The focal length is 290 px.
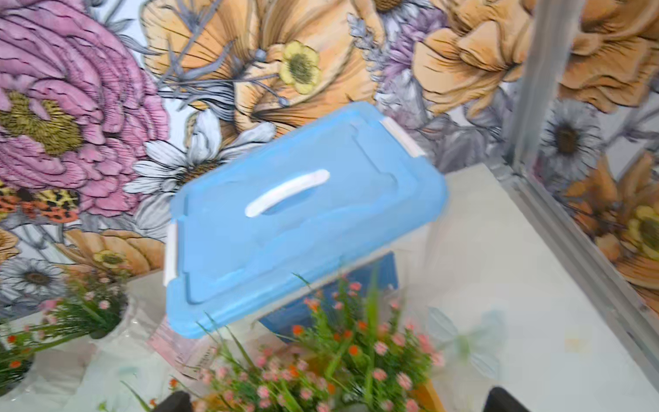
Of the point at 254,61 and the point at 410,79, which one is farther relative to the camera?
the point at 410,79

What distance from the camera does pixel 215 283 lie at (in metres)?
0.30

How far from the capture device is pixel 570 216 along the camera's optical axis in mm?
467

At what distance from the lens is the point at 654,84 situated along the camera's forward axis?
1.039 ft

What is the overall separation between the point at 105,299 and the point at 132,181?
0.19 m

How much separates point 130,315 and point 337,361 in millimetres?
391

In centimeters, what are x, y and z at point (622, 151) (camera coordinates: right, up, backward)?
(36.5, 6.2, -36.6)

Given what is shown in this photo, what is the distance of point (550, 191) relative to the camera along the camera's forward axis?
0.51 m

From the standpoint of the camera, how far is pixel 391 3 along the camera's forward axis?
0.41m

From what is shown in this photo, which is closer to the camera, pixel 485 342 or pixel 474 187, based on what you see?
pixel 485 342

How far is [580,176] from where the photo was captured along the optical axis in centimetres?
43.9

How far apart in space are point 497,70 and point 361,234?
0.38 m

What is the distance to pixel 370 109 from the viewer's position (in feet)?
1.38

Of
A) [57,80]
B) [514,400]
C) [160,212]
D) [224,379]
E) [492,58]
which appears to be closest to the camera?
[514,400]

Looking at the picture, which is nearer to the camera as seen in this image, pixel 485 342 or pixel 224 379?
pixel 224 379

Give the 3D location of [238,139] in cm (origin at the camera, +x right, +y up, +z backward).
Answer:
(-15.1, 10.0, -50.0)

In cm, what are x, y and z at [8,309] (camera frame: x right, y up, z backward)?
(-74.5, -22.6, -67.0)

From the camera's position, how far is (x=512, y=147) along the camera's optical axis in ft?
1.80

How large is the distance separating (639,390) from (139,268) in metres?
0.85

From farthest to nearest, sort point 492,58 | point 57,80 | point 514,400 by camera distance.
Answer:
point 492,58 > point 57,80 > point 514,400

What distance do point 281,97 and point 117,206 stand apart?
0.36 m

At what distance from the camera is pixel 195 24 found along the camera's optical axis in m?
0.40

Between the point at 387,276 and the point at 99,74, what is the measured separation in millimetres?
463
